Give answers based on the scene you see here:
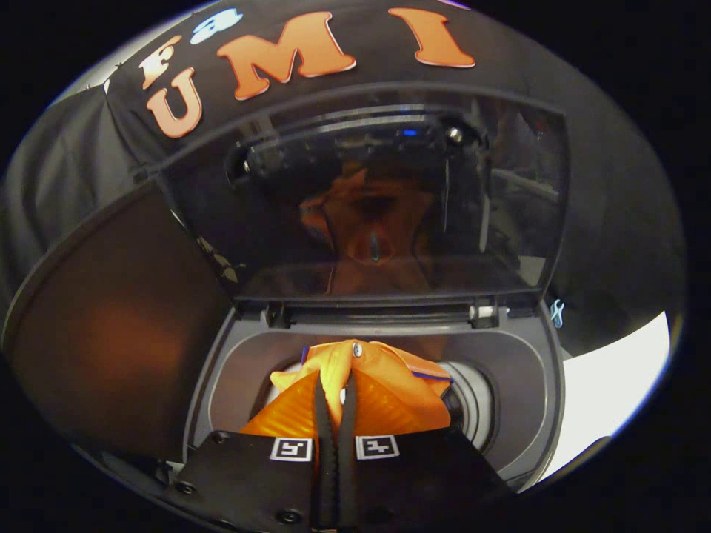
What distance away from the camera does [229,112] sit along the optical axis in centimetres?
53.3

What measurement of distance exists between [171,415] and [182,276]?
220 mm

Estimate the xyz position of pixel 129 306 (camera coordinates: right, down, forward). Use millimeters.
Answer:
(-250, 48, 178)

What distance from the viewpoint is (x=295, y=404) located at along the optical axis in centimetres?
9.6

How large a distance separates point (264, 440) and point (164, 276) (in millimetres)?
271

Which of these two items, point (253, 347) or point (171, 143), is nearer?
point (253, 347)

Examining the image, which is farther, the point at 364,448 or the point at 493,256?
the point at 493,256

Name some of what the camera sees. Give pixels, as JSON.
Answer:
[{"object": "drum", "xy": [473, 406]}, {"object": "brown panel", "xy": [114, 333]}, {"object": "lid", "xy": [507, 192]}, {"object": "orange cloth", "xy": [395, 377]}]

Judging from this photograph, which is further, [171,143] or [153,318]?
[171,143]

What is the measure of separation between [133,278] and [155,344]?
9.5 centimetres

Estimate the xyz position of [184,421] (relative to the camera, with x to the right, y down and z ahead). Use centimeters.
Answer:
(-22.0, 23.4, 19.2)

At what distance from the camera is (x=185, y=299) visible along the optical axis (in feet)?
0.848

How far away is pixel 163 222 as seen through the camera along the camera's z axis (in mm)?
229

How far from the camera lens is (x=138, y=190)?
176 millimetres

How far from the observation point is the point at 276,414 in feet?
0.282

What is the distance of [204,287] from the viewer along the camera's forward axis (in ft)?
0.947

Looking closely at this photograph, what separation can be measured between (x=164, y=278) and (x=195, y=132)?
2.452 feet

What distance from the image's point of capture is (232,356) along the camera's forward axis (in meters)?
0.240
